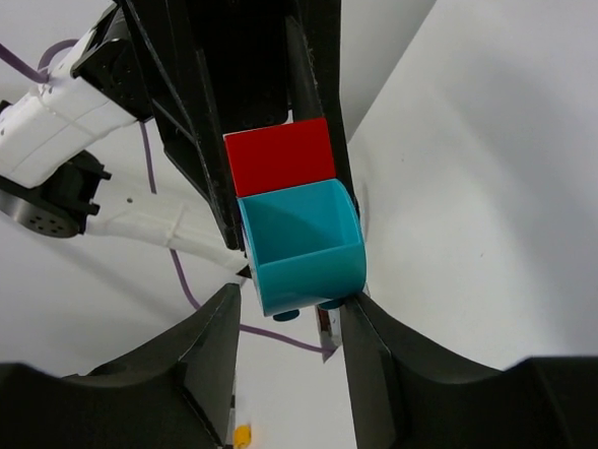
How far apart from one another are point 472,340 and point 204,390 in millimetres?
338

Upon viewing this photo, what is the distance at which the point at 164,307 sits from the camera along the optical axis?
1139 mm

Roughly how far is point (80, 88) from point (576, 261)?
390mm

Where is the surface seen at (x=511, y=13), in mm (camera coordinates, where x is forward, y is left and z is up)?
(439, -232, 230)

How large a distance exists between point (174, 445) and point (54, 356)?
1.438 meters

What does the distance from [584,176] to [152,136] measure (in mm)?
718

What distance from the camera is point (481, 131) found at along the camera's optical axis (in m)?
0.429

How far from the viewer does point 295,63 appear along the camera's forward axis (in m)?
0.156

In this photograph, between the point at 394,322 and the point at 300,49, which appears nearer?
the point at 394,322

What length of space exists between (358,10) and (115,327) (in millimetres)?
1059

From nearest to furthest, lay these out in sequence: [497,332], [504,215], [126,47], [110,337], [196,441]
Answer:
[196,441] → [126,47] → [497,332] → [504,215] → [110,337]

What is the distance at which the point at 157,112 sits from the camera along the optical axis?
0.567 ft

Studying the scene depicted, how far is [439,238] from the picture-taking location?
1.454ft

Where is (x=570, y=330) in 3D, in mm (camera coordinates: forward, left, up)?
(287, -198, -77)

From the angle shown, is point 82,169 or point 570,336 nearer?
point 570,336

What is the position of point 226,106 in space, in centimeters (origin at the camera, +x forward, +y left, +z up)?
(18.3, 3.3, 5.4)

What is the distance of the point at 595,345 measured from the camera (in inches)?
10.61

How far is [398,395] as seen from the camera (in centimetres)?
6.5

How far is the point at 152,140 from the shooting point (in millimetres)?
798

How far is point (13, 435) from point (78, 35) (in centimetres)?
80.4

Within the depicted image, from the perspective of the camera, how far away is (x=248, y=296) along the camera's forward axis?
1014 mm

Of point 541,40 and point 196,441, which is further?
point 541,40

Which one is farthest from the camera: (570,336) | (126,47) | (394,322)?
(570,336)
